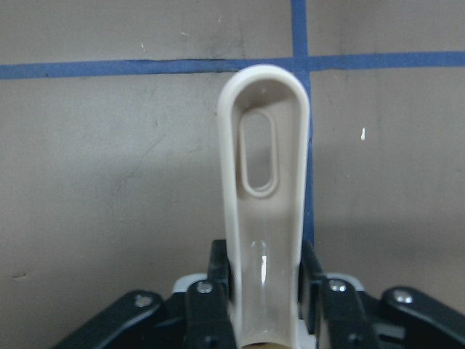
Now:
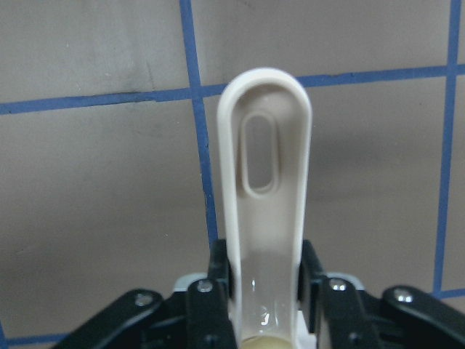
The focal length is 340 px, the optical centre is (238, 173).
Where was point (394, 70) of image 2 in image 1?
out of view
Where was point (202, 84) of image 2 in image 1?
[310, 54]
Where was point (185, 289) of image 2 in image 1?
on the gripper
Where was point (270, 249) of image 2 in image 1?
moved
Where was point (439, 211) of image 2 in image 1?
out of view
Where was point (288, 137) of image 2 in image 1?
moved
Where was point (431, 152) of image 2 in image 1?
out of view
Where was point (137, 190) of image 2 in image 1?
[203, 197]
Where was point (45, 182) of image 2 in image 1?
[75, 177]
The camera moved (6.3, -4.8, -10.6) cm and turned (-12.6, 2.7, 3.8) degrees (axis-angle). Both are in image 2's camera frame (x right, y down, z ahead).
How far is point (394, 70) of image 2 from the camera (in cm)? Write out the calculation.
Match in image 1: out of view, so can't triangulate
Depth by eye ≈ 31.4 cm
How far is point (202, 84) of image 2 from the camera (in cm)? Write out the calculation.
Match in image 1: (310, 54)
Lens distortion: small
Corrected for the turn = (310, 54) rotated by (12.6, -2.7, -3.8) degrees = (289, -42)
Parallax in y = -42 − 84 = -126 px
Pixels from centre = -42 − 173 = -215 px
Depth = (focal length × move down − pixels from centre × move ahead) ÷ parallax = (340 × (-4.8) − (-215) × (-10.6)) ÷ (-126) = (-1632 − 2279) ÷ (-126) = -3911 ÷ (-126) = 31.0 cm
